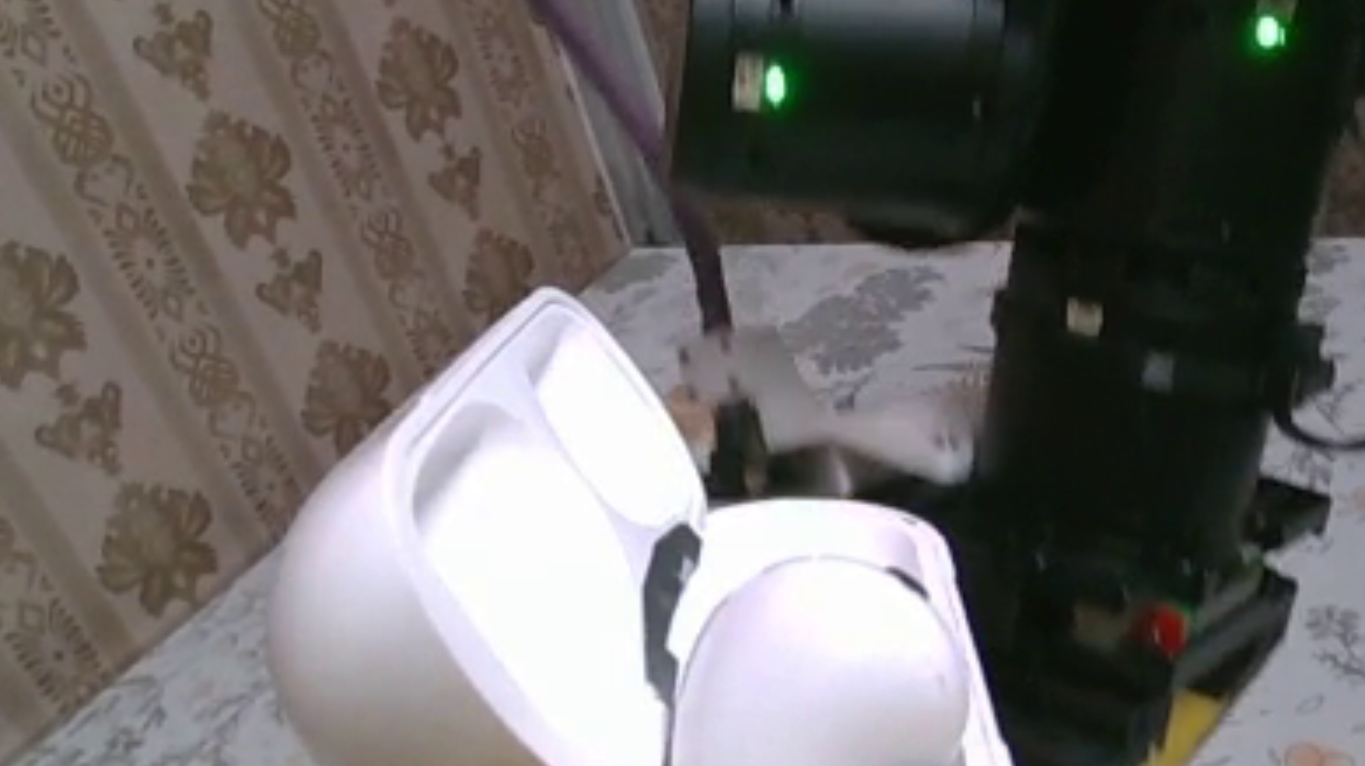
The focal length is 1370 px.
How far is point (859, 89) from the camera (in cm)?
22.6
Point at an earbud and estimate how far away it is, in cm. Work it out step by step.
Location: (820, 708)
Endpoints: (673, 717), (967, 717)
Apparent size = 967 − 673 = 294 px
True size ≈ 1.5 cm
Distance from the camera = focal length × true size ÷ apparent size = 1370 × 1.5 ÷ 294 = 7.0 cm
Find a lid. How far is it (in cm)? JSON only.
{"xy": [540, 484], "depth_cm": 7.7}
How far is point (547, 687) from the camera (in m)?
0.07
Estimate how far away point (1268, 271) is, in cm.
24.6
